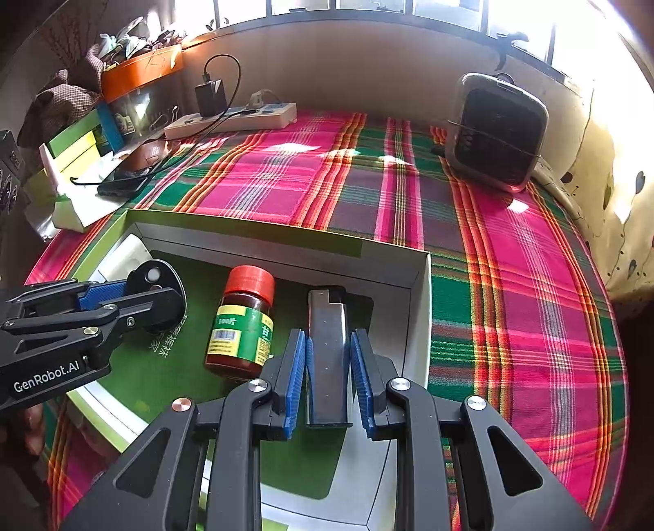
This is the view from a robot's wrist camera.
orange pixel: no orange in view
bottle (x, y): (241, 327)
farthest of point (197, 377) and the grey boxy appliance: the grey boxy appliance
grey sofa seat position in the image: not in the image
